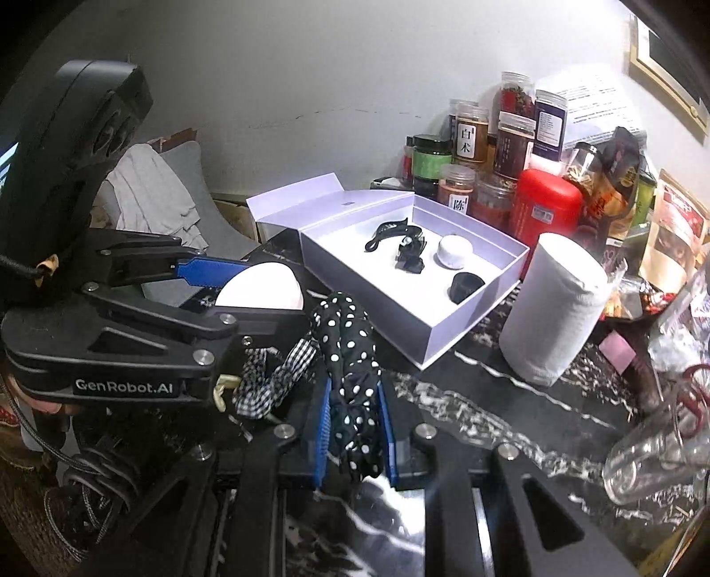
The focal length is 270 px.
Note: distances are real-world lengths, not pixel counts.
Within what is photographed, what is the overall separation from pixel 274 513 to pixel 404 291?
31.0 centimetres

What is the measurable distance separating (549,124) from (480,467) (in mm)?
473

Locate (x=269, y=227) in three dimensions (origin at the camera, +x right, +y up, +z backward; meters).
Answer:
(-0.313, 0.304, -0.976)

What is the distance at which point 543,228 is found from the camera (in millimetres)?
282

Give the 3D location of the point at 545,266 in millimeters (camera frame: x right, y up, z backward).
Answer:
(157, 33, -179)

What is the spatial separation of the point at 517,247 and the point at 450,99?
32.6 cm

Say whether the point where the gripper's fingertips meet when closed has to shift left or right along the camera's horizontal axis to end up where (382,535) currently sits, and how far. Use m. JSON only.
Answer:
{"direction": "right", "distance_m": 0.021}

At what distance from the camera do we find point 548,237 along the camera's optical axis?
191mm

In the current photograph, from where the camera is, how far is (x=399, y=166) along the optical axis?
579 millimetres

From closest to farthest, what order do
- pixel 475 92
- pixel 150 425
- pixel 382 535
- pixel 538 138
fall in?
pixel 382 535, pixel 150 425, pixel 538 138, pixel 475 92

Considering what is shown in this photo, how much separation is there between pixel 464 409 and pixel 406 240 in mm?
228

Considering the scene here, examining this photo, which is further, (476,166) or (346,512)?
(476,166)

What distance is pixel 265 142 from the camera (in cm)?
73.9

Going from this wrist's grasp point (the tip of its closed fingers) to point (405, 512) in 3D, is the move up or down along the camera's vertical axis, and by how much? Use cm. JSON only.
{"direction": "down", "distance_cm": 11.8}

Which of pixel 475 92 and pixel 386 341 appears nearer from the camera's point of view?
pixel 386 341

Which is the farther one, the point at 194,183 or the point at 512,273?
the point at 194,183

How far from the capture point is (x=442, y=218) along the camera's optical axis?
0.414m

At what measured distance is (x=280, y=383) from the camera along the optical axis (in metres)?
0.227

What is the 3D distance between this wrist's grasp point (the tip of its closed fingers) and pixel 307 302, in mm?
216

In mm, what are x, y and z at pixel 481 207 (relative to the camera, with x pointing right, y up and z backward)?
(206, 158, -378)

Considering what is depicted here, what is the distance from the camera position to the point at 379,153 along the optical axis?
586 mm

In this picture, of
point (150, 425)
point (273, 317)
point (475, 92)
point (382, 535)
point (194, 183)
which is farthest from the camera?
point (194, 183)

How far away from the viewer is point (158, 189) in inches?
27.56

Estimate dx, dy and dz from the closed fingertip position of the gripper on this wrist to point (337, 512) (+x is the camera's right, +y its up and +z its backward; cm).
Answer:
(-1.2, -11.8, -3.4)

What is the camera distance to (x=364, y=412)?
10.1cm

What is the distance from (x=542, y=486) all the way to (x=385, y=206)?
424 mm

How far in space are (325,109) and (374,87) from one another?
156 mm
